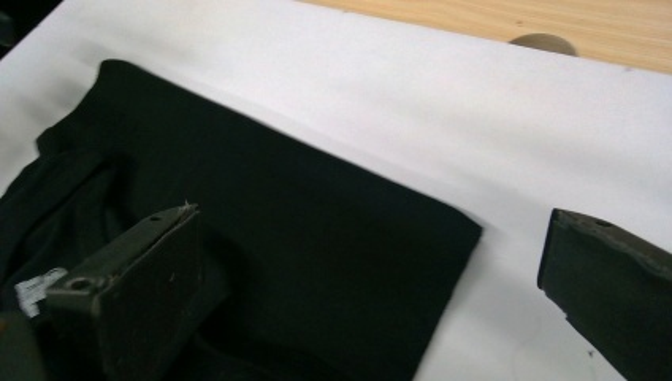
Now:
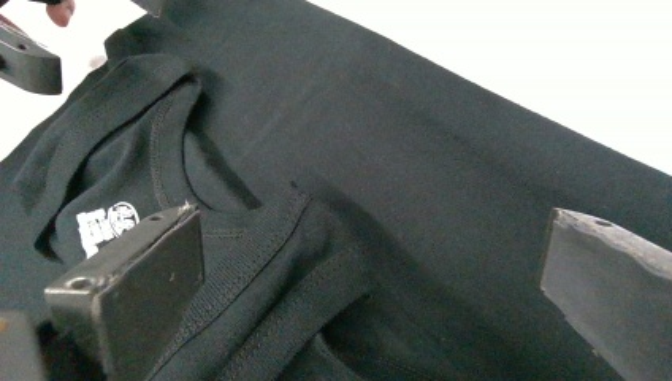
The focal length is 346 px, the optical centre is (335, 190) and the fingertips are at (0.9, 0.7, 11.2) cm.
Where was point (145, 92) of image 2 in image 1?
[69, 181]
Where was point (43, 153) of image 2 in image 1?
out of view
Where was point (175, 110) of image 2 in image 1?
[94, 191]
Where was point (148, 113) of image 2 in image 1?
[73, 197]
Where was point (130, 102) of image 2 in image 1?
[57, 190]
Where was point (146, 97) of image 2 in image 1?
[71, 185]
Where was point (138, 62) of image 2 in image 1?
[62, 158]
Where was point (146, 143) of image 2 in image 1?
[73, 220]
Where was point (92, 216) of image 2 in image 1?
[30, 283]
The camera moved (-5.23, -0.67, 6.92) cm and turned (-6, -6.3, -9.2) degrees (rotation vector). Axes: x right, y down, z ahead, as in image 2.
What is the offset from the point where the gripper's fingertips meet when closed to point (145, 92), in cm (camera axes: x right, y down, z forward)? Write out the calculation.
Match in image 1: (69, 181)
Lens distortion: small, but there's too little parallax to triangulate reliably
Depth by eye ~ 20.4 cm
Right of the camera = (x - centre x) * depth / focal length = (145 - 335) * 20.4 / 346 = -11.2 cm
Down from the camera = (y - centre y) * depth / focal length = (92 - 190) * 20.4 / 346 = -5.8 cm
Offset = (right, down, depth) - fingertips = (-11.2, -5.8, 20.4) - (0.9, 0.7, 11.2) = (-12.1, -6.5, 9.2) cm
If I closed now, would that point be between the fingertips? no
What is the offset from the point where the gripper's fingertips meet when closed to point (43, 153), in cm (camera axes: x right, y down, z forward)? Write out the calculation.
Match in image 1: out of view, so can't triangulate
Depth by eye ~ 19.8 cm
Right of the camera ~ -16.9 cm
Down from the camera ~ -2.2 cm
Offset = (right, down, depth) - fingertips = (-16.9, -2.2, 19.8) - (0.9, 0.7, 11.2) = (-17.8, -2.9, 8.6) cm
If I closed now, would that point be between the fingertips? no
